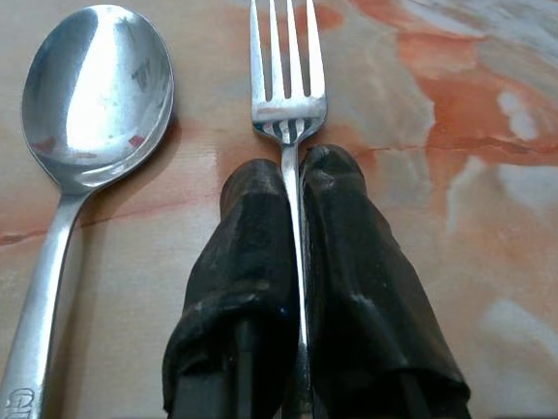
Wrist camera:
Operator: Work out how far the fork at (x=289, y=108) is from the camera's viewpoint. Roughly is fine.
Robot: 5 inches
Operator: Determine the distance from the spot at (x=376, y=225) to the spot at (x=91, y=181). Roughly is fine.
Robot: 3 inches
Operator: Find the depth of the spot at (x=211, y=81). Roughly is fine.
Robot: 5 inches
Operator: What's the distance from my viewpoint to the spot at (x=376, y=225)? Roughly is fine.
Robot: 3 inches
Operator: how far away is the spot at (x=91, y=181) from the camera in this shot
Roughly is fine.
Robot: 4 inches
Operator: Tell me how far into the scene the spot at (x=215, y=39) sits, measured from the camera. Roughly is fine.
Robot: 6 inches
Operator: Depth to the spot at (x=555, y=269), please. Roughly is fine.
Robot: 4 inches
